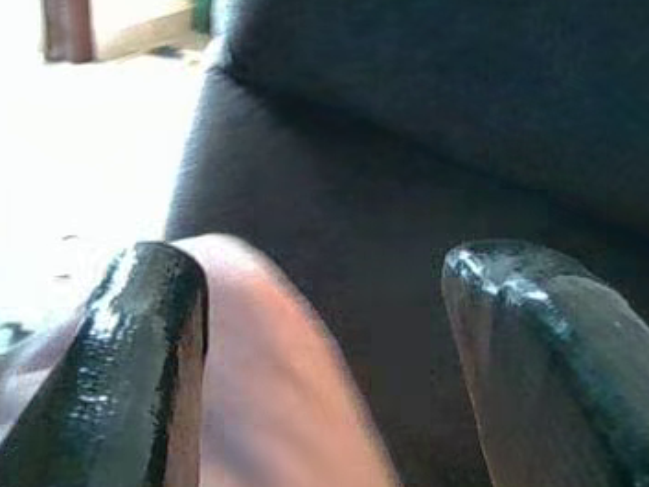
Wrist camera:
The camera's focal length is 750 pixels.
> Can you tell how far the surface at (x=506, y=50) is from the camera?
I'd estimate 37.2 cm.
> Give me the range from the camera to the surface at (x=228, y=133).
Maybe 49.5 cm.
> How much farther from the camera is the surface at (x=8, y=315) than the surface at (x=589, y=440)?
100.6 cm behind.
